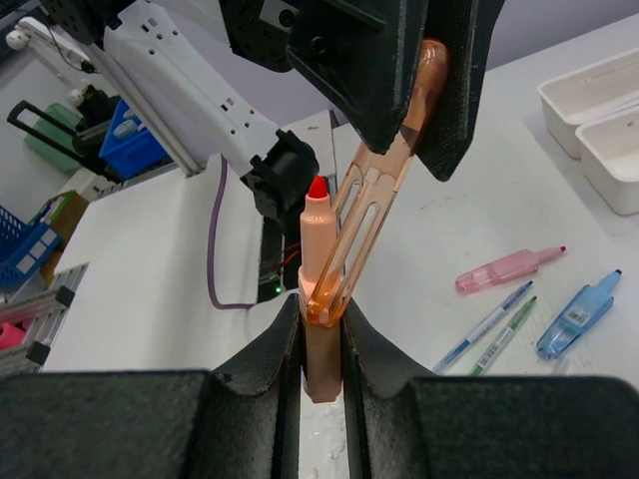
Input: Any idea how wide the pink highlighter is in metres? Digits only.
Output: 0.025
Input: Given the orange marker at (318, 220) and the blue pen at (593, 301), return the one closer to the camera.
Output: orange marker
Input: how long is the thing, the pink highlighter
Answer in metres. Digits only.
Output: 0.117
